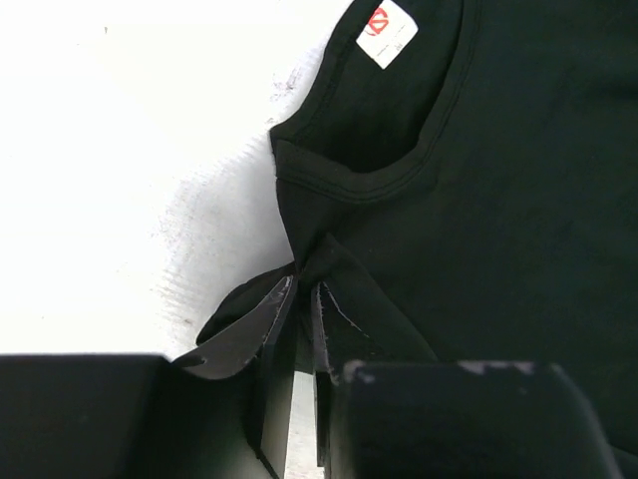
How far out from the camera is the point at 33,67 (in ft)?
0.622

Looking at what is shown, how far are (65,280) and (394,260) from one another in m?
0.183

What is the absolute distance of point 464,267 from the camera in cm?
24.7

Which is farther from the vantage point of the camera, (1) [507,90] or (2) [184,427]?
(1) [507,90]

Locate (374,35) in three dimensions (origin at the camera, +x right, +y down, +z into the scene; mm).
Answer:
(31, -113, 212)

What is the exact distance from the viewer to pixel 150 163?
0.208 metres

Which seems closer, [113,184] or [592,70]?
[113,184]

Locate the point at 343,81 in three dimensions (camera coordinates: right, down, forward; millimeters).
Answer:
(14, -88, 212)

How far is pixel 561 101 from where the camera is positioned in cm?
24.2

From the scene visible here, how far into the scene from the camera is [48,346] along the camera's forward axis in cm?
21.2

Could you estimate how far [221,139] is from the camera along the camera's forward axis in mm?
213

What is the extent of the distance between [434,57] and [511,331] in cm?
18.2

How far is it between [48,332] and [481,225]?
0.849 ft

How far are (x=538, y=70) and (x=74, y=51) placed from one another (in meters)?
0.259

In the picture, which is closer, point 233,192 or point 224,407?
point 224,407

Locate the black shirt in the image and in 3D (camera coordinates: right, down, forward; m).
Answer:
[498,200], at (0.114, -0.027, 0.244)

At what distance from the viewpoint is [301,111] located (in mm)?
213

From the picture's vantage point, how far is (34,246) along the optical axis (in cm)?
20.3
